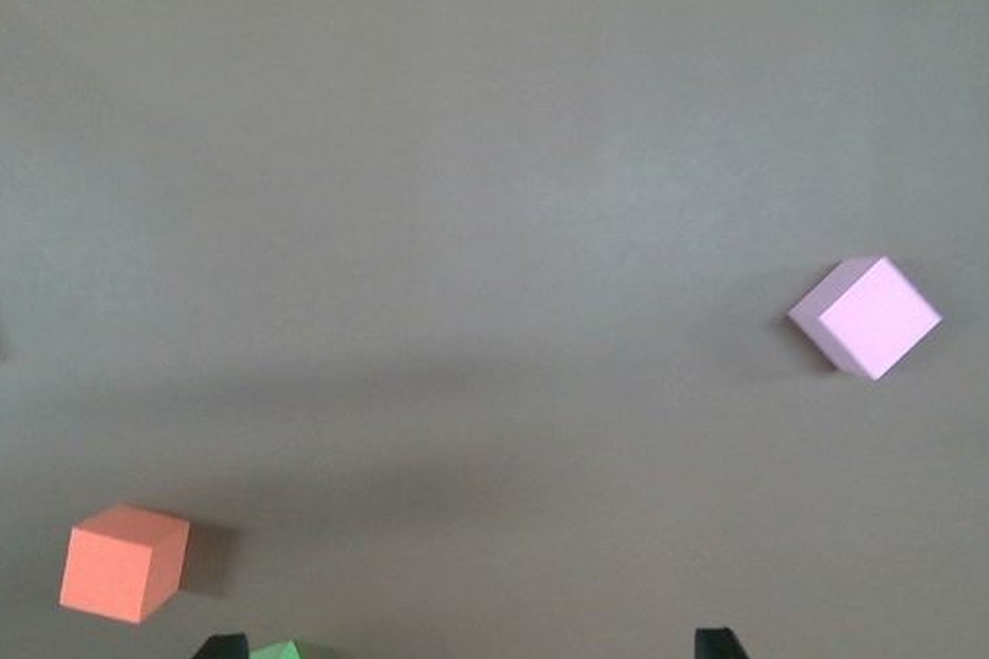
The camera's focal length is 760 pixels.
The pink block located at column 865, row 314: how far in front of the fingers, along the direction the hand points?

~348 millimetres

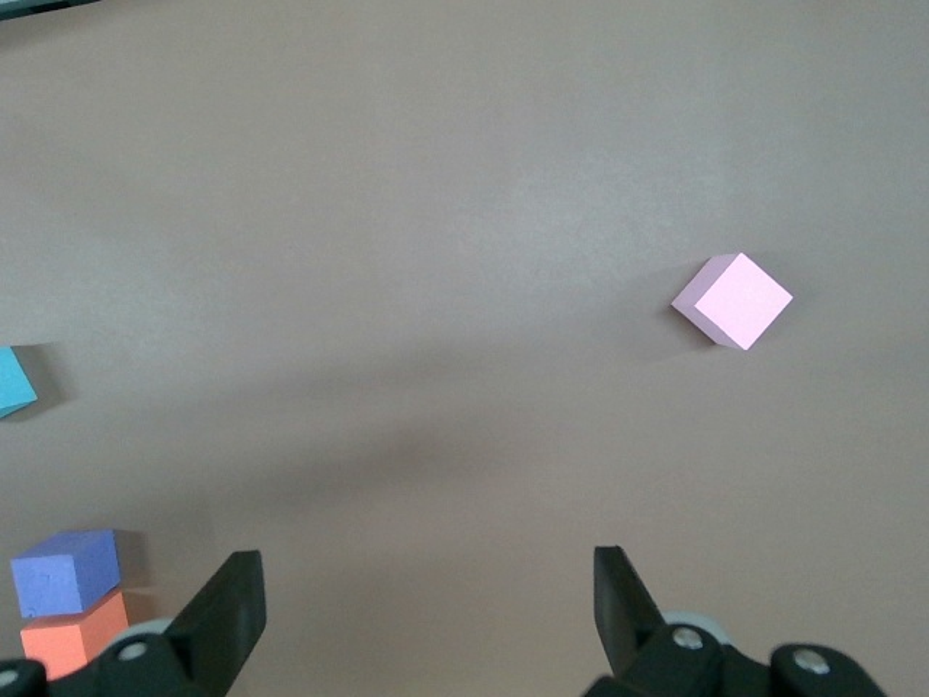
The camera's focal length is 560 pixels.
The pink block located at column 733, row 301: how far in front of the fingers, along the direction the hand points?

~316 millimetres

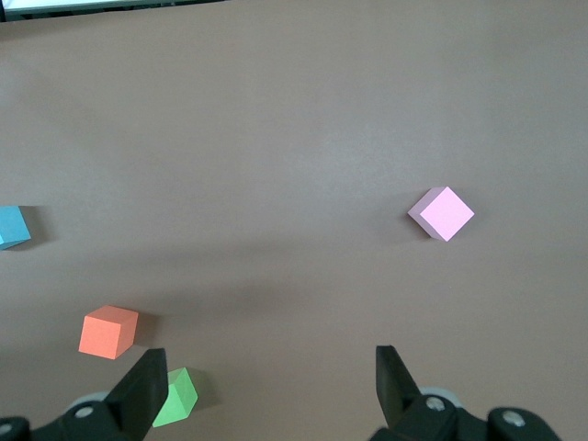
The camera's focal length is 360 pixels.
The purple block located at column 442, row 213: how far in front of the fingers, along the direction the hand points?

~372 millimetres

